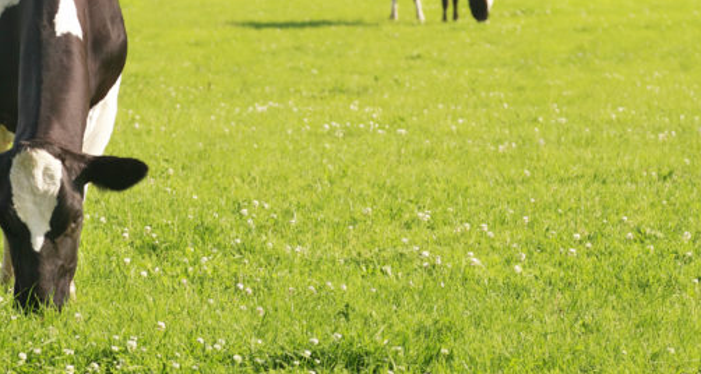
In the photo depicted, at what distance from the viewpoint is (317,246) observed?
980 cm

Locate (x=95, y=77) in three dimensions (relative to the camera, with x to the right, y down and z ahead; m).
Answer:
(-1.60, -0.68, 7.92)

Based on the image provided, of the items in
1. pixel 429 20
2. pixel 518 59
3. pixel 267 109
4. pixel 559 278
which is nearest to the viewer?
pixel 559 278

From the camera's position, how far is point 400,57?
23.8 m

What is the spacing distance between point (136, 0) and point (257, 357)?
25035 millimetres

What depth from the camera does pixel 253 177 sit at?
12372 mm

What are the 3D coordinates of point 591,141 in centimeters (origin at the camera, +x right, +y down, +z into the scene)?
(283, -54, 1537)

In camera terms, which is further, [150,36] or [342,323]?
[150,36]

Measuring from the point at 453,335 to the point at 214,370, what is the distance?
158cm

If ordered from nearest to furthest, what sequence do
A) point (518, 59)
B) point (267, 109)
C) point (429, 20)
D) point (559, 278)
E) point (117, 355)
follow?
point (117, 355), point (559, 278), point (267, 109), point (518, 59), point (429, 20)

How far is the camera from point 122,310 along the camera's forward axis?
25.2 feet

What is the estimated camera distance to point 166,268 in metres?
8.92

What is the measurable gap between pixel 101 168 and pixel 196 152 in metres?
6.76

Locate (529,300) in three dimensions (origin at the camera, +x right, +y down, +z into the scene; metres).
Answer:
(1.15, 0.73, 8.45)

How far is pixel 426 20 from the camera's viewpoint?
2902cm

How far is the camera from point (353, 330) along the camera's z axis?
24.6ft

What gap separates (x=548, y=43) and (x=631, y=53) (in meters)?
1.78

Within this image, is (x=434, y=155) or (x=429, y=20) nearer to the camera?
(x=434, y=155)

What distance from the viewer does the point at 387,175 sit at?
1276 cm

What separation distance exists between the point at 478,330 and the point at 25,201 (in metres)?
2.76

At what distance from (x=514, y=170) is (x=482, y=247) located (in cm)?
334

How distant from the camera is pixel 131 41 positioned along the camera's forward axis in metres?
25.9
